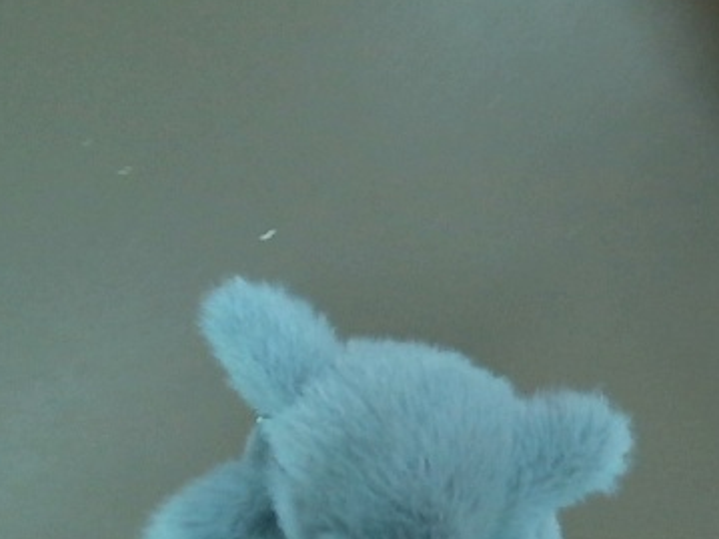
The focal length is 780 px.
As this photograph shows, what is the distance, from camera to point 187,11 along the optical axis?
1.397 ft

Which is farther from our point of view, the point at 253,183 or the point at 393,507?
the point at 253,183

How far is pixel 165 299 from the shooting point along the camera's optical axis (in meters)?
0.452

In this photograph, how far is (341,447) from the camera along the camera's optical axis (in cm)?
14.0

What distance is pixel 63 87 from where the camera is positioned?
0.439m

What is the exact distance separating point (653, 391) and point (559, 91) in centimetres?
17.7

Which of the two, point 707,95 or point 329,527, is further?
point 707,95

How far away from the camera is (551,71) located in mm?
408

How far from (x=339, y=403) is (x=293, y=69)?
1.014 ft

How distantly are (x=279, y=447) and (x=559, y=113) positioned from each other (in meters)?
0.315

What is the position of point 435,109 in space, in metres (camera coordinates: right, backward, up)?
(0.042, -0.419, 0.086)

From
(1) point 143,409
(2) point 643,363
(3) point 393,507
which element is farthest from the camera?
(1) point 143,409

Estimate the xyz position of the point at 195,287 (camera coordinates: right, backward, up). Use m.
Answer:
(-0.091, -0.448, -0.011)

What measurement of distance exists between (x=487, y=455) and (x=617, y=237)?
30.1cm

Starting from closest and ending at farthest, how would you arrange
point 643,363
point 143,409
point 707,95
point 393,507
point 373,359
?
1. point 393,507
2. point 373,359
3. point 707,95
4. point 643,363
5. point 143,409

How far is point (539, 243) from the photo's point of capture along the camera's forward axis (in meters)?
0.422

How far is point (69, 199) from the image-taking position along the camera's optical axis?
44.9 centimetres

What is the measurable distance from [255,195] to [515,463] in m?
0.311

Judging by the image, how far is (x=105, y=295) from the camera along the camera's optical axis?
45.5 cm

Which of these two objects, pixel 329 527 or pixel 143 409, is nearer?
pixel 329 527

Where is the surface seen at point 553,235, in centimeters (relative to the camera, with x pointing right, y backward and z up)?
(10.7, -42.1, 1.9)

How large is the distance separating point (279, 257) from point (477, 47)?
0.157 meters

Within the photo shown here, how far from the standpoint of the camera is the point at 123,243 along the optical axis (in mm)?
449
